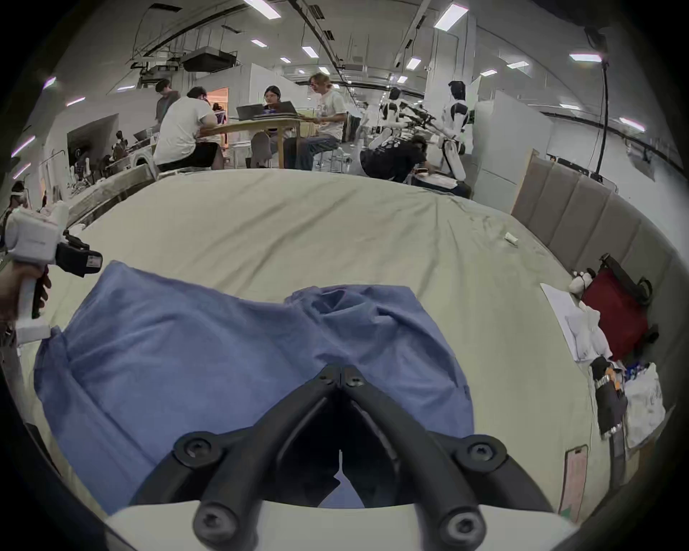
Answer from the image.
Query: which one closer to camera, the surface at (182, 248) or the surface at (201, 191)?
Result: surface at (182, 248)
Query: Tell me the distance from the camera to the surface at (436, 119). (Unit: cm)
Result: 152.5
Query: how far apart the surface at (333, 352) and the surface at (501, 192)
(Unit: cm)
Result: 324.3
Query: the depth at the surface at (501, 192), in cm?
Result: 217.5
